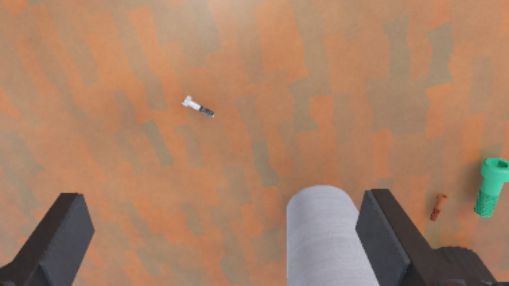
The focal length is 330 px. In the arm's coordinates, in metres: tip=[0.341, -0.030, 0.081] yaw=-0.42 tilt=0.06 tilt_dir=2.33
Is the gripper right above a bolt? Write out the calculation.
Bolt: at (197, 105)
Where the gripper would land: (231, 98)
Offset right in the picture ~ -0.022 m
Offset up in the picture ~ -0.003 m
Picture right, in the arm's axes = (cos(yaw), sin(yaw)) = (cos(-0.42), sin(-0.42)) = (0.913, -0.408)
Picture up, in the arm's axes = (-sin(yaw), cos(yaw)) = (0.408, 0.913)
Move = offset right * picture right + offset up * picture up = -0.022 * (0.913, -0.408) + (-0.003) * (0.408, 0.913) = (-0.021, 0.006) m
New position = tip + move = (0.341, -0.030) + (-0.021, 0.006) = (0.320, -0.024) m
Length of the move = sqrt((-0.021)**2 + 0.006**2) = 0.022 m
Lined up (within 0.02 m)? 0.022 >= 0.02, so no
